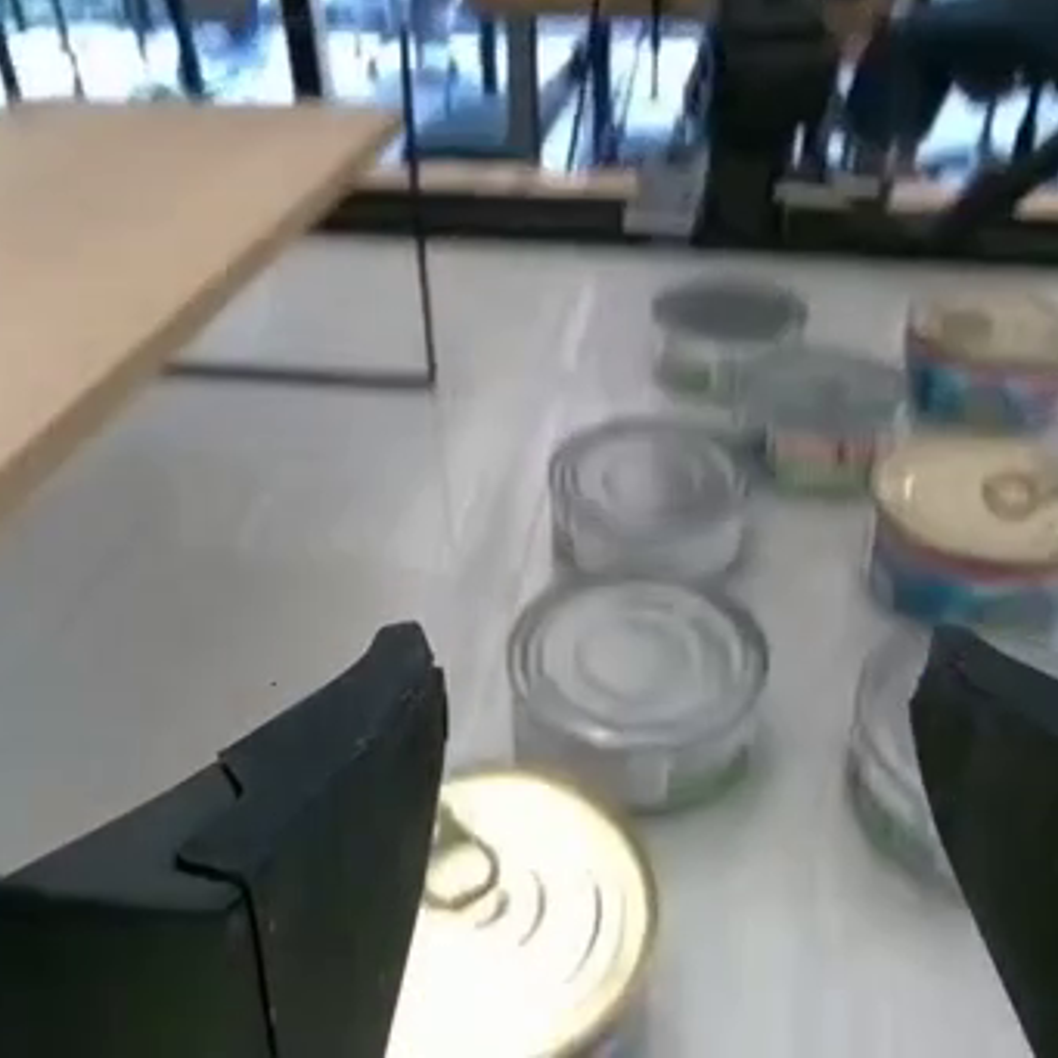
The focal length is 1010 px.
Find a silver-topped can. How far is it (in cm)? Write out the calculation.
Position in the image: (646, 479)
Edge pixels: (550, 499), (743, 499)
Size in pixels = 743 - 550 = 193 px
Physical size ≈ 7.6 cm
Depth = focal length · physical size / size in pixels = 1010 · 7.6 / 193 = 39.8 cm
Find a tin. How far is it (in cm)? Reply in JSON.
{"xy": [985, 529], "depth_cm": 36.7}
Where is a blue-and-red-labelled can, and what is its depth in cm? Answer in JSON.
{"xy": [991, 342], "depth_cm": 49.1}
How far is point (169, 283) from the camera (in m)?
0.287
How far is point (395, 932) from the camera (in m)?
0.087
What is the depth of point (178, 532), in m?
0.441
